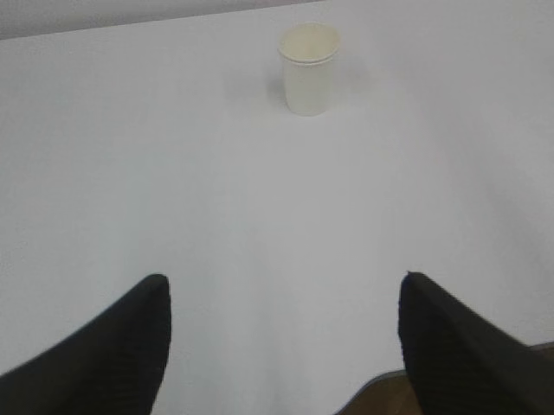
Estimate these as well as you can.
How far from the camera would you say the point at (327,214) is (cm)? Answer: About 42.9cm.
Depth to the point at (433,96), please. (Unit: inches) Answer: About 21.0in.
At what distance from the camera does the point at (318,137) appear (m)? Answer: About 0.499m.
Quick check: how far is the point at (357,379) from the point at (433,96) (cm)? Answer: About 35.9cm.
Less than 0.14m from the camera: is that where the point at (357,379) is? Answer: No.
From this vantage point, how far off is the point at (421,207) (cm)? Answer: About 42.9cm.
